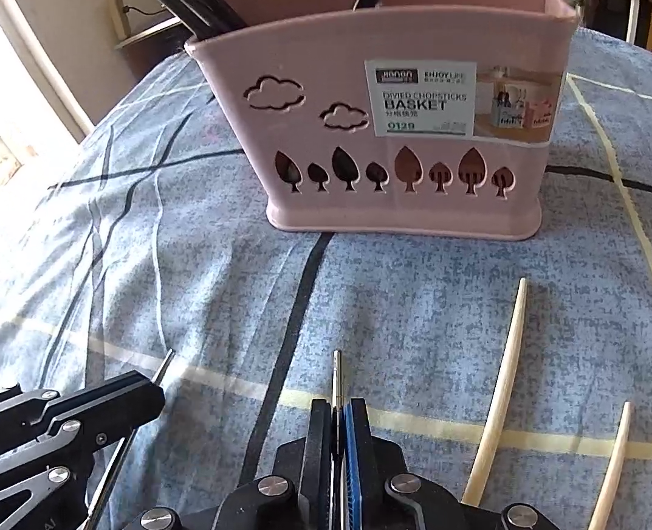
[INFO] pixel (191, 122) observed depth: 30.4 centimeters
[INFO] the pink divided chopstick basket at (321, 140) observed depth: 15.4 centimeters
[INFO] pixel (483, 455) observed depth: 11.0 centimeters
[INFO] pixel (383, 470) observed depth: 8.1 centimeters
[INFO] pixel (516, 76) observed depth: 10.6 centimeters
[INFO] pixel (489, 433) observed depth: 11.5 centimeters
